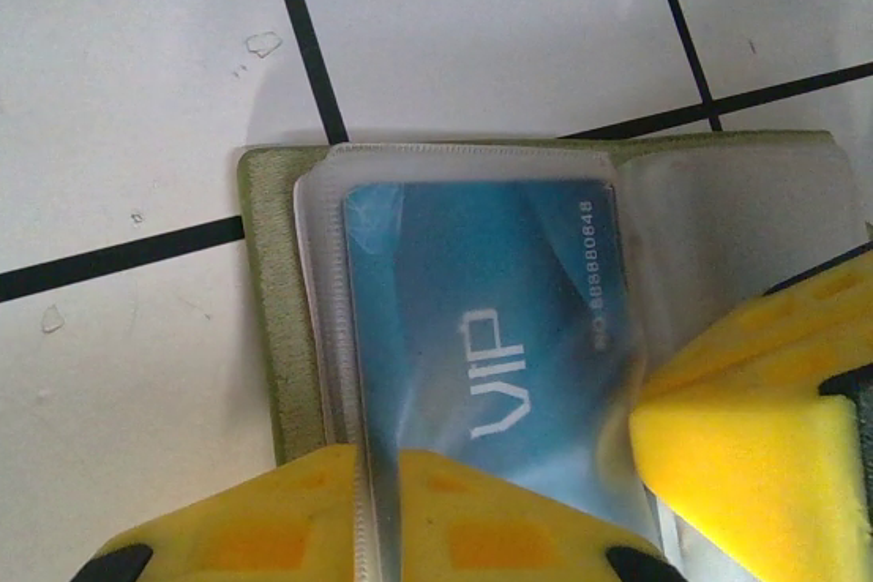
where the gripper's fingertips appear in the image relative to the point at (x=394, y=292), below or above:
Below
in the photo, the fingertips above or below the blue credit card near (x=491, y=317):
Below
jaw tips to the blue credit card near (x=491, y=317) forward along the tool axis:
2.1 cm
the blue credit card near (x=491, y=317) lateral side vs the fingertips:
Right
